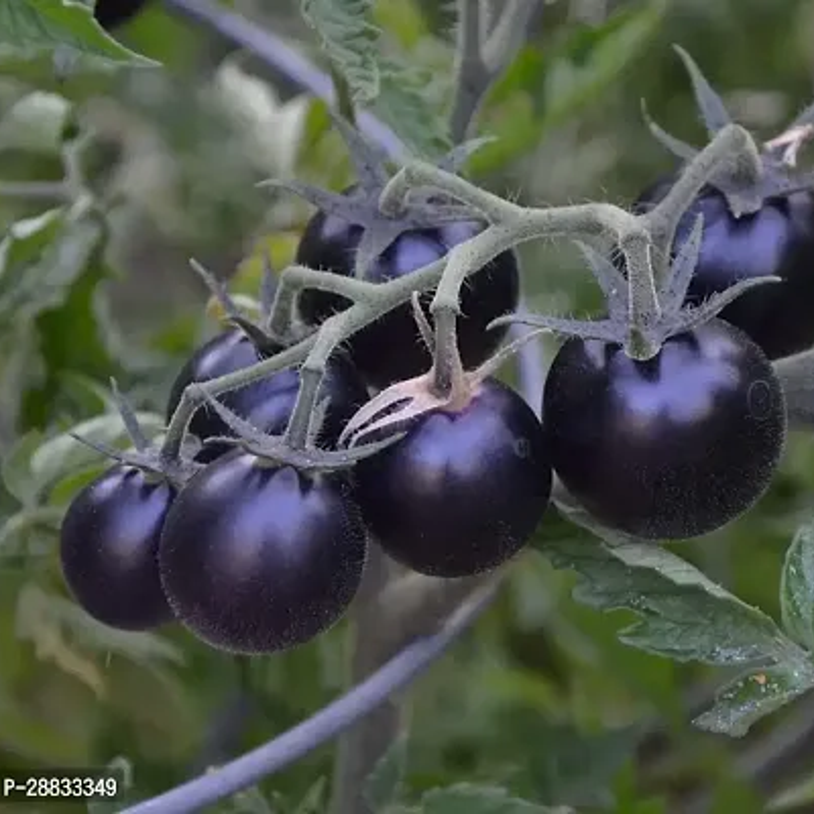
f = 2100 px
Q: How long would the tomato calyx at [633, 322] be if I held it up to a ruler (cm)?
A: 4 centimetres.
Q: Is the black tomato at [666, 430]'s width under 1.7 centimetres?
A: No
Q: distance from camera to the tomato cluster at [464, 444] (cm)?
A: Estimated at 30 centimetres.
